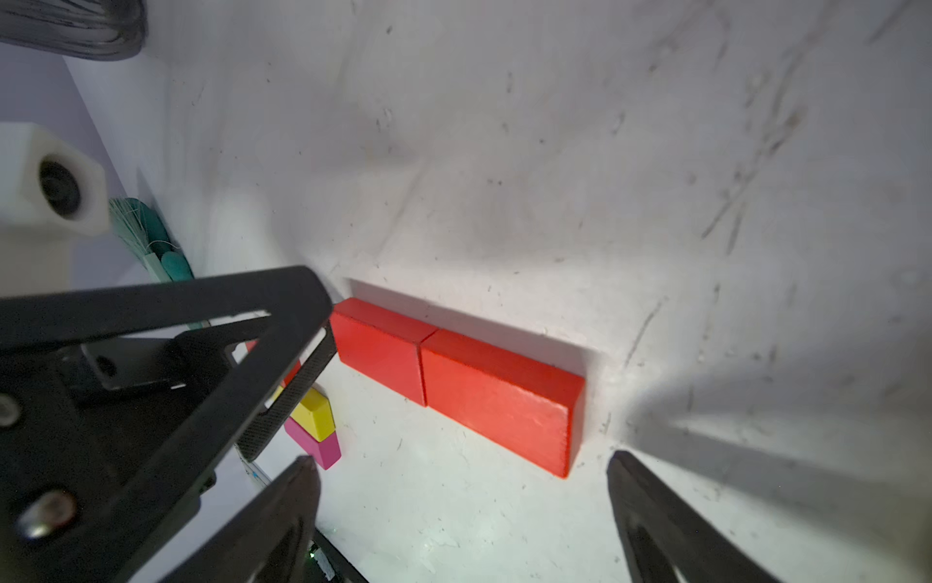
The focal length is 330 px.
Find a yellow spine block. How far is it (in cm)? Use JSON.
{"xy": [312, 414], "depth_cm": 23.2}
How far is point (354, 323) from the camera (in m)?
0.148
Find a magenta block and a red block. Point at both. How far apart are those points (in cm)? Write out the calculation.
Magenta block: pixel (325, 450), depth ≈ 25.0 cm
Red block: pixel (516, 399), depth ≈ 10.4 cm
Gap across the image ≈ 14.7 cm
Depth gap = 25.0 - 10.4 = 14.6 cm
Straight-line distance = sqrt(gap across the image^2 + depth gap^2) = sqrt(14.7^2 + 14.6^2) = 20.7 cm
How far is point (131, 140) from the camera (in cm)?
33.2
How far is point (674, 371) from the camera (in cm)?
8.6
